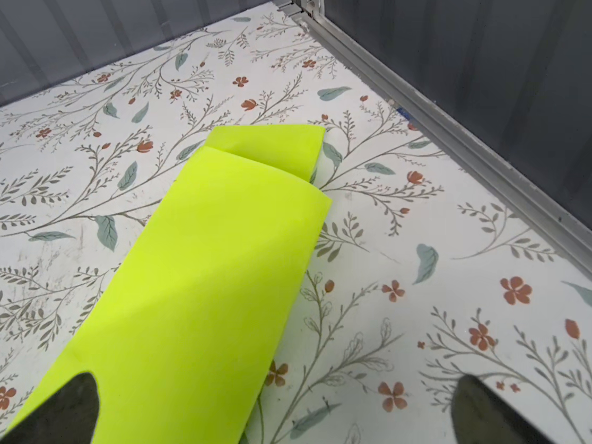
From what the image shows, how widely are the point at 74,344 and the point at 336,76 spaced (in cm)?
31.6

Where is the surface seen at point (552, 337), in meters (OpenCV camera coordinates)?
(0.141, 0.058, 0.211)

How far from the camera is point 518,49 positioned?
274 mm

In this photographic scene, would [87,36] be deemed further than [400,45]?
Yes

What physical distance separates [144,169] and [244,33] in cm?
23.2

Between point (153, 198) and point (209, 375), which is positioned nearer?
point (209, 375)

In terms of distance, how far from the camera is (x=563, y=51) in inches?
9.74

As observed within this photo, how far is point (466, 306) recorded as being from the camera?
0.737 feet

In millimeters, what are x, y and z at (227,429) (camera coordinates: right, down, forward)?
(-35, 97, 187)

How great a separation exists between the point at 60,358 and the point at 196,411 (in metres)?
0.09

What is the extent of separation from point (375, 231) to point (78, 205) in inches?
9.77

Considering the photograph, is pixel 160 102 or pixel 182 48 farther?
pixel 182 48

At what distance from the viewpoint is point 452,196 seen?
270 mm

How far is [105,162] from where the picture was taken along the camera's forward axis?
0.33 m

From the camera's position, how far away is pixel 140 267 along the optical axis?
0.24m

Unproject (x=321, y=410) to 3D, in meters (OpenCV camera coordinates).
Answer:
(0.013, 0.093, 0.201)

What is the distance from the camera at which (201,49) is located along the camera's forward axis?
1.403 feet

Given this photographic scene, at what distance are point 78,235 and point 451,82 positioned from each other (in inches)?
14.12

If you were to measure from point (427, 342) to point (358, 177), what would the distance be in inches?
4.92

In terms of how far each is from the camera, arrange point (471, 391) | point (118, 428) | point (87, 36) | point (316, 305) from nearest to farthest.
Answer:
point (471, 391) → point (118, 428) → point (316, 305) → point (87, 36)

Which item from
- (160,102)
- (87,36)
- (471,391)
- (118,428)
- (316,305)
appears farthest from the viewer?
(87,36)

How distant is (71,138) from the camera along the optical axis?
35.0 centimetres

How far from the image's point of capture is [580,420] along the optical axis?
189 millimetres
